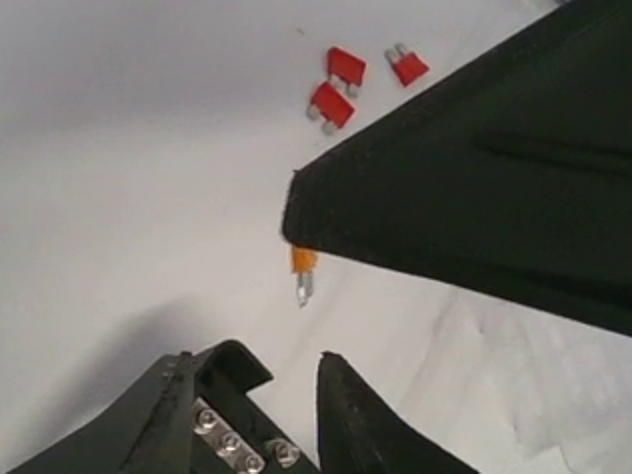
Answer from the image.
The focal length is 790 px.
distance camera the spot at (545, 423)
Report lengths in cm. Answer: It's about 35.5 cm away.
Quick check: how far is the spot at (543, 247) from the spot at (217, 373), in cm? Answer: roughly 13.5 cm
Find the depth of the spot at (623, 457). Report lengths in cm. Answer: Roughly 37.9 cm.
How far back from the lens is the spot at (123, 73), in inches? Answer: The spot at (123, 73) sits about 11.2 in away.
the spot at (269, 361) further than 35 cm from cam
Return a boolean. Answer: False
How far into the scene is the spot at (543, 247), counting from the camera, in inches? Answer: The depth is 5.1 in.
